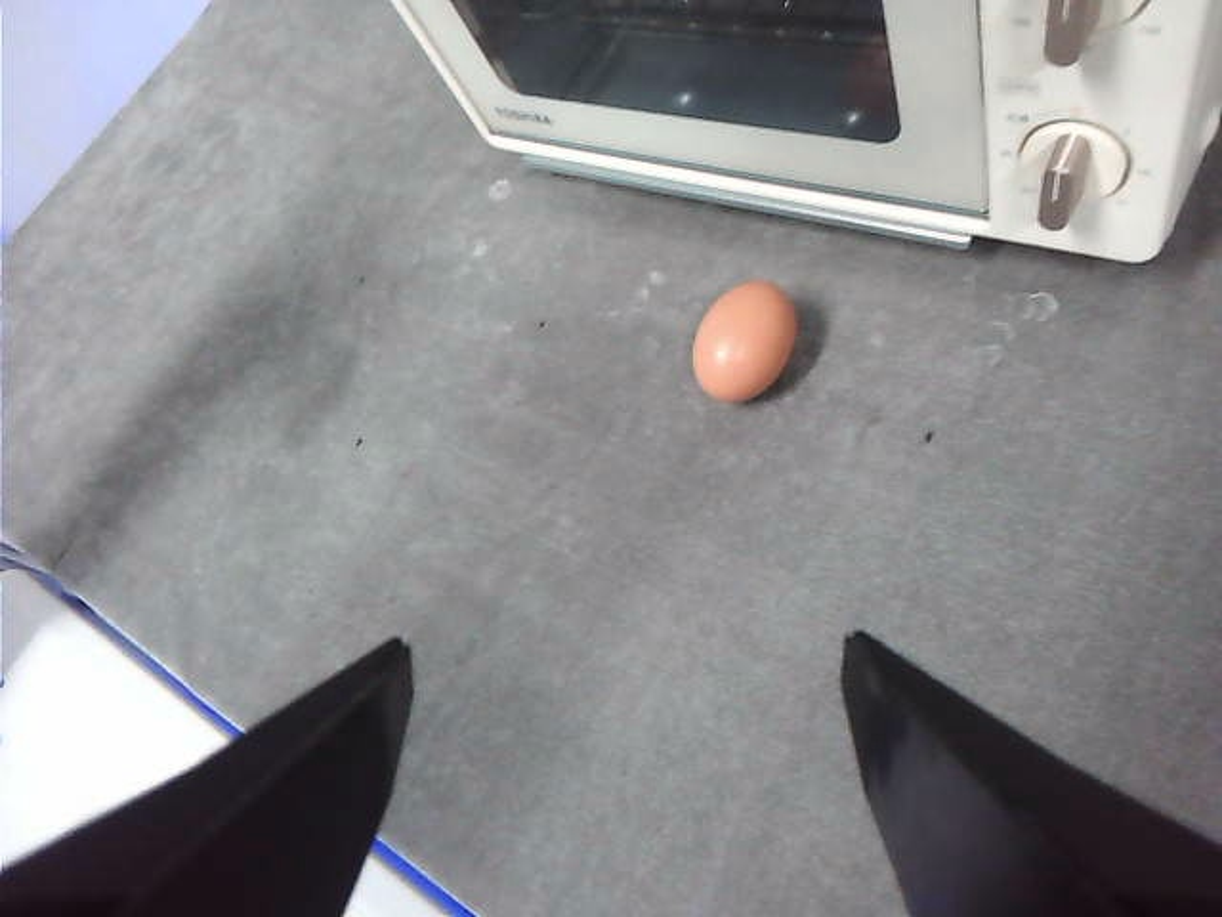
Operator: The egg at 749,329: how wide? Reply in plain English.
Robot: The estimated width of the egg at 749,329 is 4 cm.
